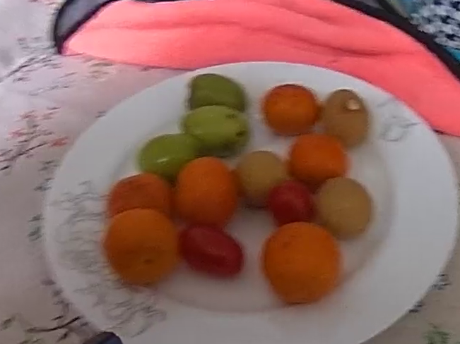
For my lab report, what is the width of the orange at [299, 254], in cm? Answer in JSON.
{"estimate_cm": 3.2}
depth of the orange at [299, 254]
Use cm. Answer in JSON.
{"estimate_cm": 20.5}
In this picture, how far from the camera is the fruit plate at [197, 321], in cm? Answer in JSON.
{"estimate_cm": 20.8}
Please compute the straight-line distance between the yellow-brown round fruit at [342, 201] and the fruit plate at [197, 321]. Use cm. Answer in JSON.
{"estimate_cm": 8.1}
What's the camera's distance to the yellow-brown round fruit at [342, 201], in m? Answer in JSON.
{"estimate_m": 0.230}
